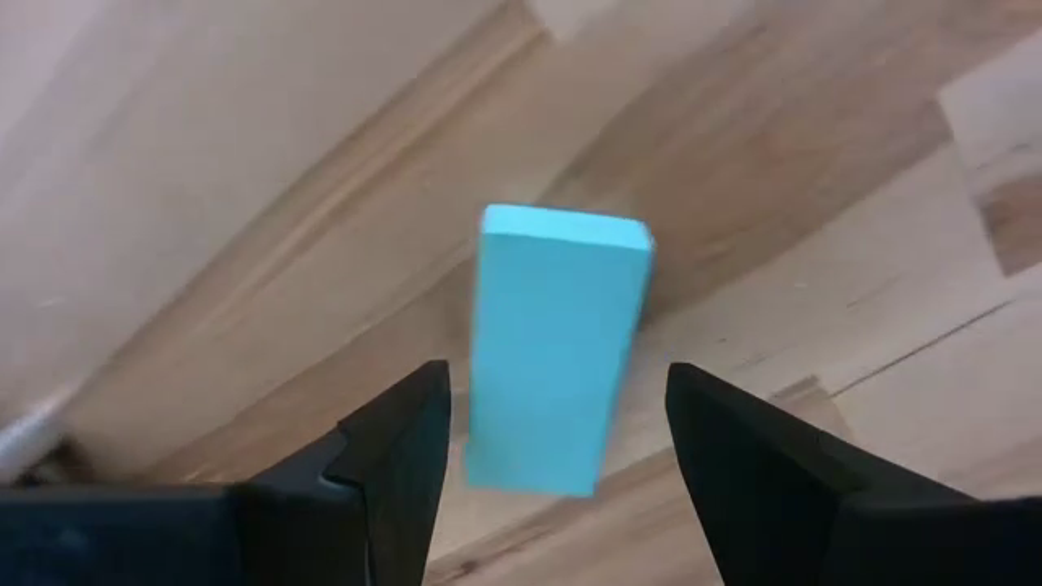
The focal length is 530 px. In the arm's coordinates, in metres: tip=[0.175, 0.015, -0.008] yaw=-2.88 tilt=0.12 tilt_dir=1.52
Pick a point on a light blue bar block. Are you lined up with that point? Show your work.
Light blue bar block: pixel (554, 352)
Spot straight below the gripper: (573, 389)
Offset right in the picture ≈ -0.005 m
Offset up in the picture ≈ 0.013 m
Picture right, in the arm's axes = (cos(yaw), sin(yaw)) = (cos(-2.88), sin(-2.88)) = (-0.966, -0.259)
Picture up, in the arm's axes = (-sin(yaw), cos(yaw)) = (0.259, -0.966)
Move = offset right × picture right + offset up × picture up = -0.005 × (-0.966, -0.259) + 0.013 × (0.259, -0.966) = (0.008, -0.011) m
Goal = tip + move = (0.175, 0.015) + (0.008, -0.011) = (0.183, 0.004) m
Length of the move = √(0.008² + (-0.011)²) = 0.014 m
Lined up (within 0.02 m)? 0.014 < 0.02, so yes
